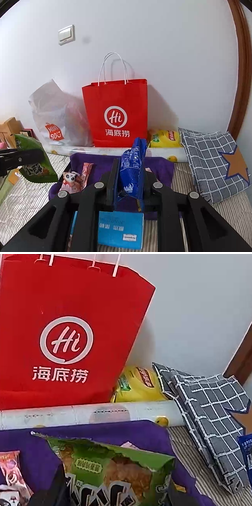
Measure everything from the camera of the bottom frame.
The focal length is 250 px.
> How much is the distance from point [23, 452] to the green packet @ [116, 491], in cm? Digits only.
31.5
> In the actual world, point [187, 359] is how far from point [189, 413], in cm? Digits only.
21.8
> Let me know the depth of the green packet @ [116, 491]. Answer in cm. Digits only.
8.3
